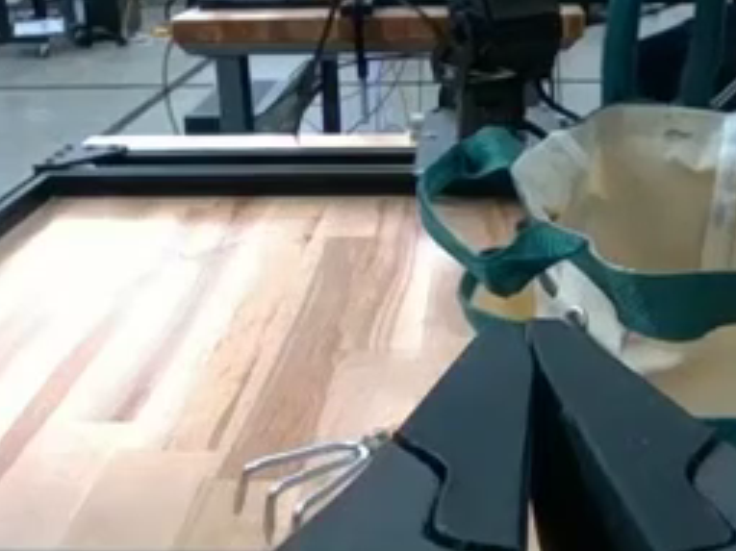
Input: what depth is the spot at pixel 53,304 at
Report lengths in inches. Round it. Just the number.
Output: 24
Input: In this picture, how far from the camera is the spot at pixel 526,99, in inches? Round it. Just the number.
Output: 29
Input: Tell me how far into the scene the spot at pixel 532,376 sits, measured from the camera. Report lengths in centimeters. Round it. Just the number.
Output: 9
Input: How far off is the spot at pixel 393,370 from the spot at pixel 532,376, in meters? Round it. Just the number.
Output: 0.42
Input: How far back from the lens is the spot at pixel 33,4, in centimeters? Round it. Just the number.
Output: 442
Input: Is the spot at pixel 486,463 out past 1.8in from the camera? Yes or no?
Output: Yes.
